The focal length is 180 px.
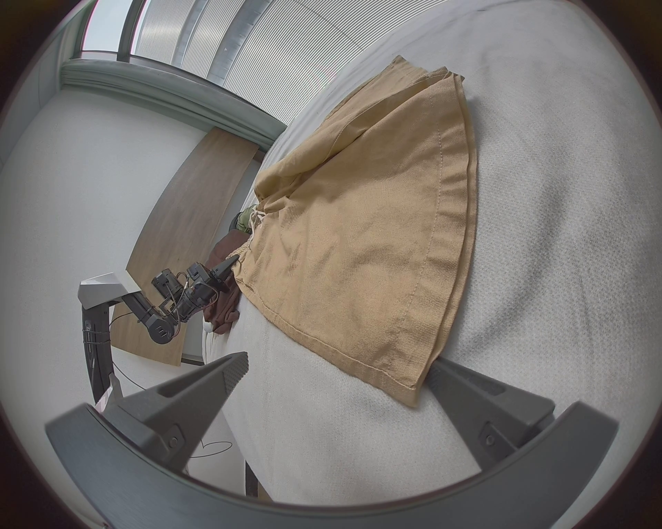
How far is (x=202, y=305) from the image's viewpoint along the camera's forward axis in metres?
0.348

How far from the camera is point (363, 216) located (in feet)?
0.484

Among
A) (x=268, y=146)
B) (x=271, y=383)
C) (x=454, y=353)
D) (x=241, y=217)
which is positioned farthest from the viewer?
(x=268, y=146)

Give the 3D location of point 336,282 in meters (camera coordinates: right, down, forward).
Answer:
(0.005, 0.015, 0.146)

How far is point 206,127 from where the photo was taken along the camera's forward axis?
93.5cm

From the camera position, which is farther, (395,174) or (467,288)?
(395,174)

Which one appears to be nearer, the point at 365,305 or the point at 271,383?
the point at 365,305

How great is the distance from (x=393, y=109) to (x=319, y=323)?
7.70 inches

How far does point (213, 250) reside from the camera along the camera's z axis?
52.7 cm

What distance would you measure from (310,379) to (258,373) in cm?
11.5

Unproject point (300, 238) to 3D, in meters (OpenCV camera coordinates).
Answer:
(-0.038, -0.034, 0.229)

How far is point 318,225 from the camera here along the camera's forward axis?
20.0 centimetres

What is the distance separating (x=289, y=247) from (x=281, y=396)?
0.183 meters

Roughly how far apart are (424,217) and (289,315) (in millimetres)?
155

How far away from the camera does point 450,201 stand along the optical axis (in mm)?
89

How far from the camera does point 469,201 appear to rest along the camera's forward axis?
0.080 m

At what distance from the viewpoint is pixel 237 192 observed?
100.6 cm

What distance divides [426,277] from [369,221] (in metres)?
0.068

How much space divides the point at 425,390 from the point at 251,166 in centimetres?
140.4

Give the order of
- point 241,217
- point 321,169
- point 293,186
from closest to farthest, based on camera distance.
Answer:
point 321,169 → point 293,186 → point 241,217

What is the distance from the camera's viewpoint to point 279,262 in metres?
0.257

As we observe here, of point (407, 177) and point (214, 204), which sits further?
point (214, 204)

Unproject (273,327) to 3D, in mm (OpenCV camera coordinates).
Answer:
(-70, 78, 210)
